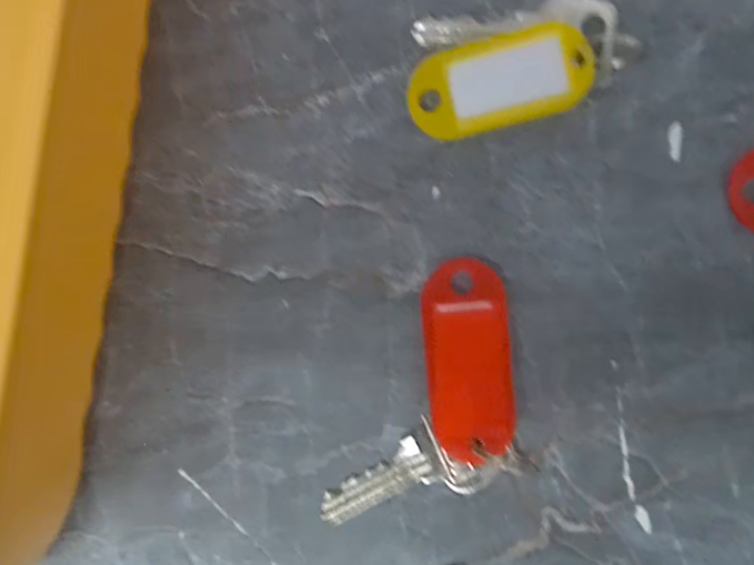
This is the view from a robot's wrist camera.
Question: Determine whether the yellow-tagged key at column 520, row 76 is wider than 2 in. Write 1 for yes and 0 for no.
Answer: 0

Question: how big is the yellow-tagged key at column 520, row 76 lengthwise
Report lengths in inches. A rough figure will do.
Answer: 2 in

Question: What is the distance between the camera and the yellow-tagged key at column 520, row 76 (inches)? A rough figure will do.
Answer: 8 in

